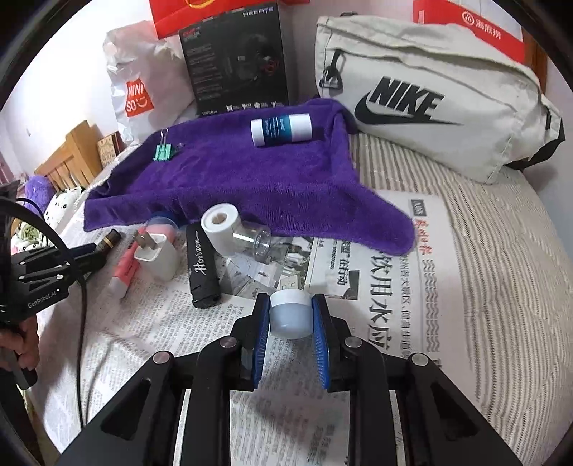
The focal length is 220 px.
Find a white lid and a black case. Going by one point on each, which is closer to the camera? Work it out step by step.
White lid: at (289, 317), depth: about 10.2 cm
Black case: at (202, 269), depth: about 14.8 cm
Compare the depths: 10.2 < 14.8
Closer: white lid
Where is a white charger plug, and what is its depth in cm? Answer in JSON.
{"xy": [158, 256], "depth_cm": 14.1}
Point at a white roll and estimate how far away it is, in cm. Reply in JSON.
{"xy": [220, 231], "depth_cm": 14.6}
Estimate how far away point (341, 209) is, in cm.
15.0
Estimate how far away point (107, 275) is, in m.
0.165
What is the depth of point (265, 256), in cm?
16.4
